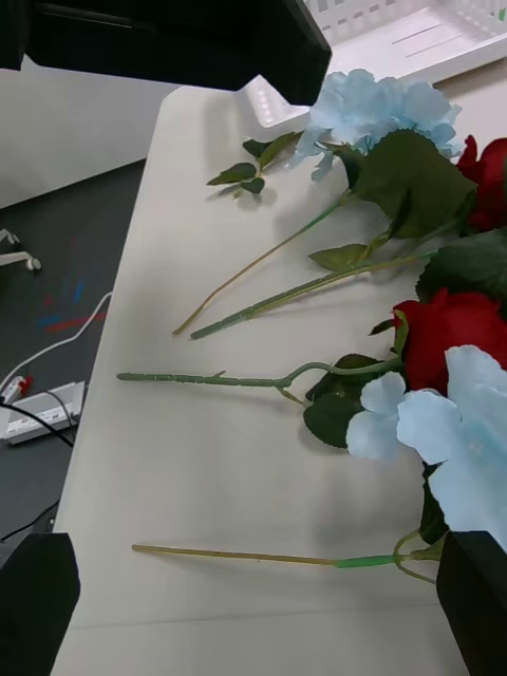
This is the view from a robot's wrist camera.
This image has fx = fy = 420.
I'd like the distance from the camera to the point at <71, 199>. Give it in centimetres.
248.4 cm
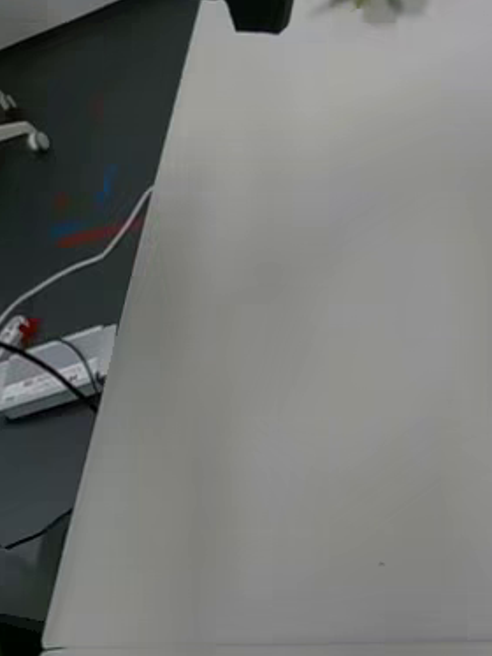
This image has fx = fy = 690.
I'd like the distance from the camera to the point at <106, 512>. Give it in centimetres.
34.9 cm
